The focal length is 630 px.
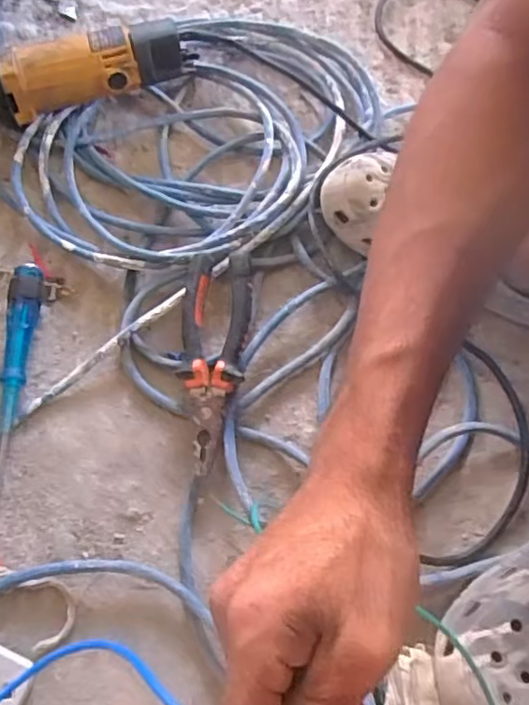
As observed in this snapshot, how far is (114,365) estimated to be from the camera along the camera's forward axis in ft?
1.740

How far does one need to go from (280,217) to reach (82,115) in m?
0.223

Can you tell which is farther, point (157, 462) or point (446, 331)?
point (157, 462)

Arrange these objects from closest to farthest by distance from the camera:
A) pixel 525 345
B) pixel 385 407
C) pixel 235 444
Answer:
pixel 385 407
pixel 235 444
pixel 525 345

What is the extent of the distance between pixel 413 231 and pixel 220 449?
261 millimetres

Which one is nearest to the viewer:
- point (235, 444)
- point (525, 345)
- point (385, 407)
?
point (385, 407)

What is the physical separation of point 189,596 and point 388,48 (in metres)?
0.599

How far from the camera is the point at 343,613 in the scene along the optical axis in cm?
24.8

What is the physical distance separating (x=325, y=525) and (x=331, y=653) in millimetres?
44

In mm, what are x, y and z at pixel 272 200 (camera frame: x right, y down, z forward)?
(5, -141, 575)

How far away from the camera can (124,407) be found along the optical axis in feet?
1.723

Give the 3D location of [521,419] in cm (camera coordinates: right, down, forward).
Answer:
(20.6, 5.1, 56.7)

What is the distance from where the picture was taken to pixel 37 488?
1.605 ft

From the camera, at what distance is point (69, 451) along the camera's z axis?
0.501 meters

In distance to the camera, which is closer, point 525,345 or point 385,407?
point 385,407

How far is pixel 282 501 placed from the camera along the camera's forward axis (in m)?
0.528

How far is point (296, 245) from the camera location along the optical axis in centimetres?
59.4

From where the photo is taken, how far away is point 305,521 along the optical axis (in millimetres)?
270

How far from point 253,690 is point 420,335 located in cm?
15.6

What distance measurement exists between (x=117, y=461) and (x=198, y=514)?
76 millimetres

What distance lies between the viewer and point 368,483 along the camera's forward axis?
10.83 inches

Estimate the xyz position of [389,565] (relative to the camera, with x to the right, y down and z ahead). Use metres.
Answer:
(0.045, 0.080, 0.261)

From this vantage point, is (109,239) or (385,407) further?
(109,239)
